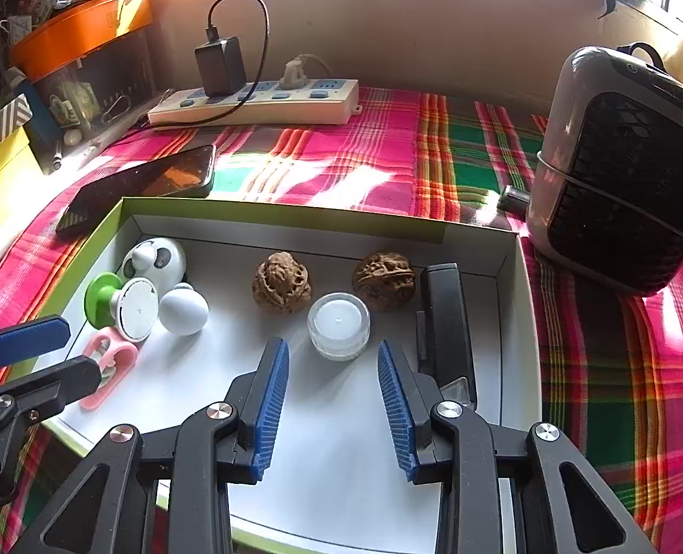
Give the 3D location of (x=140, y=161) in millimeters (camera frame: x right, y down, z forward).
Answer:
(-212, -121, 290)

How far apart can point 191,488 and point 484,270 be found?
16.3 centimetres

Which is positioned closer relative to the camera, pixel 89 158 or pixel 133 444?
pixel 133 444

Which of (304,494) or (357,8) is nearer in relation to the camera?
(304,494)

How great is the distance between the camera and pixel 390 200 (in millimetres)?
218

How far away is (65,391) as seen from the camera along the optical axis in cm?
9.1

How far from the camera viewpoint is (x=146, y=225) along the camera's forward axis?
0.197 metres

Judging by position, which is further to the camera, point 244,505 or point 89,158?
point 89,158

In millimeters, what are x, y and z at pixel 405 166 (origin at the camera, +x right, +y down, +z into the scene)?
(51, -85, 246)

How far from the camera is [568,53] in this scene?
0.270 metres

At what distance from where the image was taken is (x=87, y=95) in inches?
12.92

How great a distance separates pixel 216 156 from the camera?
0.889ft

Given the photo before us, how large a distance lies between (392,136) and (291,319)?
0.204m

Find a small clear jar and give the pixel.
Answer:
(338, 323)

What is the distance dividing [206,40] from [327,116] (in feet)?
1.037

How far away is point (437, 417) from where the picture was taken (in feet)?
0.252

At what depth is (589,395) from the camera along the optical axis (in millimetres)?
125

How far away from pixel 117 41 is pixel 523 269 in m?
0.579
